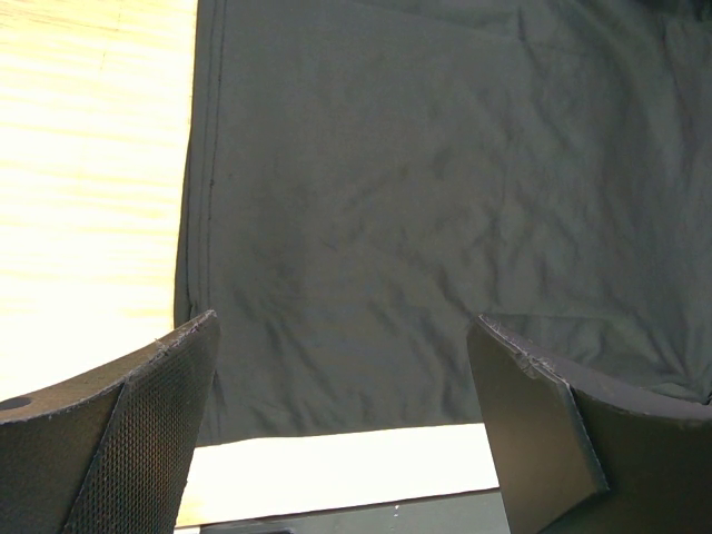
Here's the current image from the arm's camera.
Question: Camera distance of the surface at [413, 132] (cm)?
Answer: 37 cm

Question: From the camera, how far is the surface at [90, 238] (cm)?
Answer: 29 cm

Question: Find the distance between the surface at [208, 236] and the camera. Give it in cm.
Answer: 31 cm

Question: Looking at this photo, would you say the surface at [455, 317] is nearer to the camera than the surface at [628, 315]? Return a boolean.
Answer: true

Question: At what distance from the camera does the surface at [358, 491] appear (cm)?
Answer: 35 cm

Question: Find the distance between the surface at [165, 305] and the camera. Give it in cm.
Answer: 31 cm

